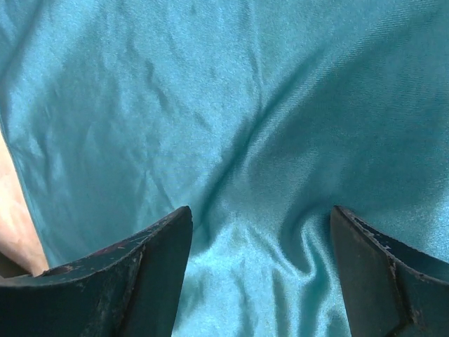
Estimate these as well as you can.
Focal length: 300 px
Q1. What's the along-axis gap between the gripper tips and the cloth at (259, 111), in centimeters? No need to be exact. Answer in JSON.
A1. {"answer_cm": 4}

